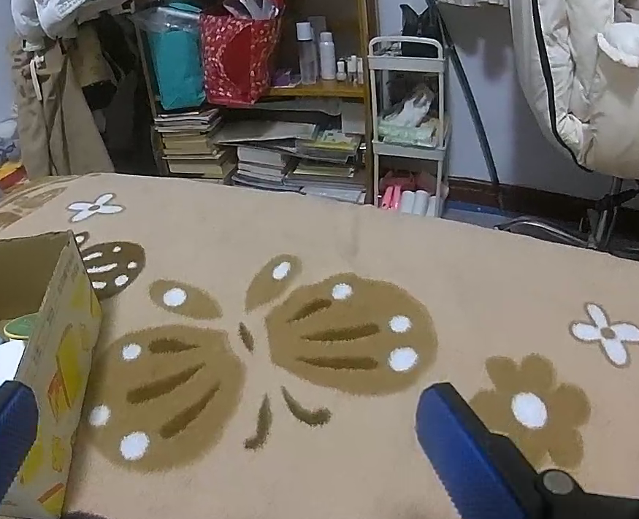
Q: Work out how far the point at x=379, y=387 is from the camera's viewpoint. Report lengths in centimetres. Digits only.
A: 36.6
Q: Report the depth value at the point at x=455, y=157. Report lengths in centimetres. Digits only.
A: 143.8
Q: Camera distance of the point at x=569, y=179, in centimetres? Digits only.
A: 132.2
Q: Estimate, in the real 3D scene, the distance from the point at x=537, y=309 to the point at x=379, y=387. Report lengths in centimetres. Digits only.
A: 19.9
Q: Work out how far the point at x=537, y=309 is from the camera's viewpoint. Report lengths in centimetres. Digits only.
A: 43.3
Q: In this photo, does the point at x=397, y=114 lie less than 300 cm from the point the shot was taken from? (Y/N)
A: Y
